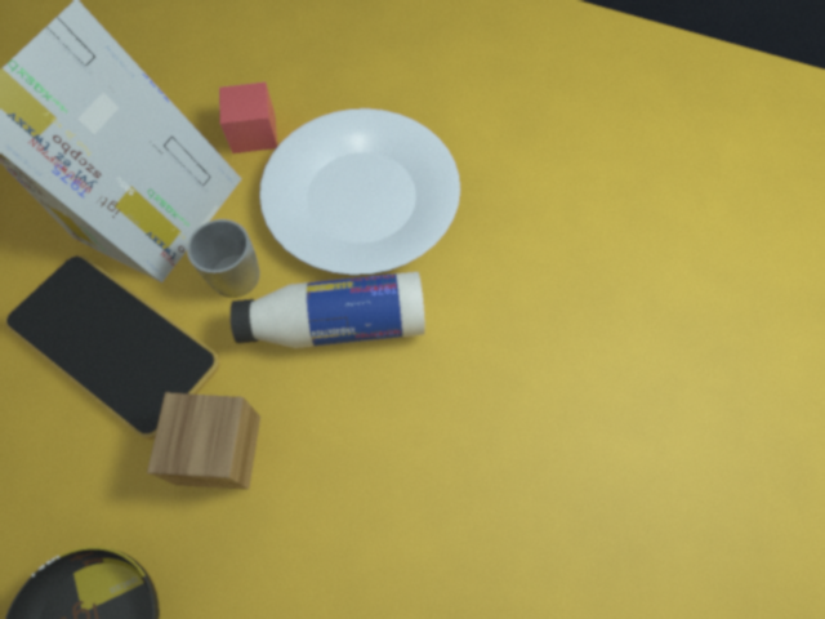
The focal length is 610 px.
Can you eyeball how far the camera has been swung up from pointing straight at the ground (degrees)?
25 deg
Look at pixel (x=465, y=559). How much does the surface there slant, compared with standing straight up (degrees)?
90 deg
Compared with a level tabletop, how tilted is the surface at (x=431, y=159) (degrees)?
21 deg
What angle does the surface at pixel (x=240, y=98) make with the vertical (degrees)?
90 deg
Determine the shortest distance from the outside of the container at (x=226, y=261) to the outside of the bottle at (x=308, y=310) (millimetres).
13 mm
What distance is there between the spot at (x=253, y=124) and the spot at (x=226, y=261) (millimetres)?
111 mm
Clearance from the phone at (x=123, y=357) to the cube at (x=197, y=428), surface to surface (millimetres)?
5 mm
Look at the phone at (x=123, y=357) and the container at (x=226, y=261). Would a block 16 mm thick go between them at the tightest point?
yes
